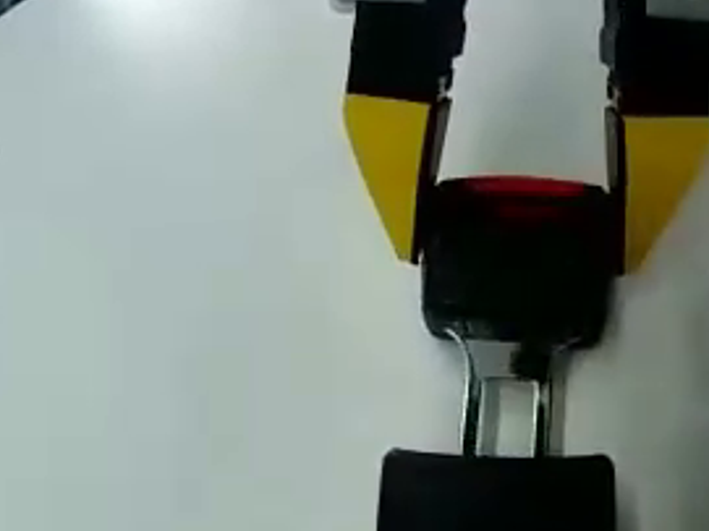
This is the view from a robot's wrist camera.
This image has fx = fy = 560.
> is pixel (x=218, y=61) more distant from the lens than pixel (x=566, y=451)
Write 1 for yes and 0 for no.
1
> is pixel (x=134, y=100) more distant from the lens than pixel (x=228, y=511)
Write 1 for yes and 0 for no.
1
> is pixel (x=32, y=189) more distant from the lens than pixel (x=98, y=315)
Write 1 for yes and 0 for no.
1
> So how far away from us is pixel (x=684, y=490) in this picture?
11.3 centimetres
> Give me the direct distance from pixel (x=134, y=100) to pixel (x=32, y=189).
7.8 centimetres
